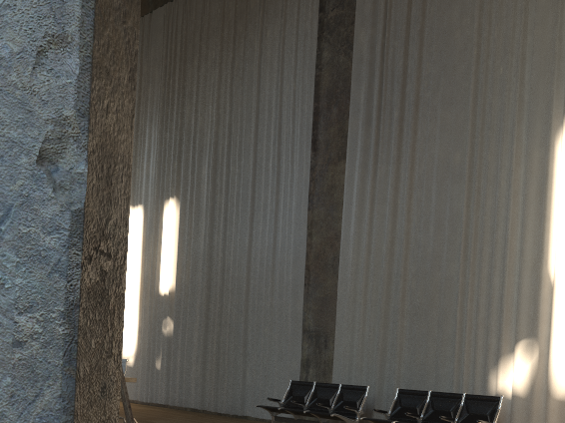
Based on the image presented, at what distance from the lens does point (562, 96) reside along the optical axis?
1160cm

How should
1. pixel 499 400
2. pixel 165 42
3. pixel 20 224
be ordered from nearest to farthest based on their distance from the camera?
pixel 20 224 < pixel 499 400 < pixel 165 42

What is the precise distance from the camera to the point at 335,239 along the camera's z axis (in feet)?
48.6

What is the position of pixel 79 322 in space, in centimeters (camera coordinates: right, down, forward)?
(-39, 21, 167)

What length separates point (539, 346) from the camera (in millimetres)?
11063

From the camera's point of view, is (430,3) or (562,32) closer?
(562,32)

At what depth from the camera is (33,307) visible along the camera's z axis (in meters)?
1.66

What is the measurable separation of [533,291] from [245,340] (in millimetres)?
6328

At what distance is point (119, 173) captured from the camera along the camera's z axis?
1913 mm

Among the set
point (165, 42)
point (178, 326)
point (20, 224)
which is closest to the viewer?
point (20, 224)

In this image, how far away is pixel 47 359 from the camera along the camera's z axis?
1.64 m

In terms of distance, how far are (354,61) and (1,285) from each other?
1355cm

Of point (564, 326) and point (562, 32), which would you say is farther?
point (562, 32)

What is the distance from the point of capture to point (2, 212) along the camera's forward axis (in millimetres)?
1697

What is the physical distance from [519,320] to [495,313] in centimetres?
45

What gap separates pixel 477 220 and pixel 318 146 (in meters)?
4.08

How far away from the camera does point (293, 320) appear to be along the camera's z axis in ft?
49.6

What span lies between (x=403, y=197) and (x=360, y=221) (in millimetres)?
962

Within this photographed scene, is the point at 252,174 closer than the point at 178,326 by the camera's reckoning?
Yes

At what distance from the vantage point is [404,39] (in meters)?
14.0

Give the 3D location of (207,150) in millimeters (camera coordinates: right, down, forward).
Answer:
(-1494, -1178, 18088)

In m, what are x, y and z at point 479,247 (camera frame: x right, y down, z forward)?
(2.73, 0.50, 12.20)

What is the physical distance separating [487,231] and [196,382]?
24.6 feet
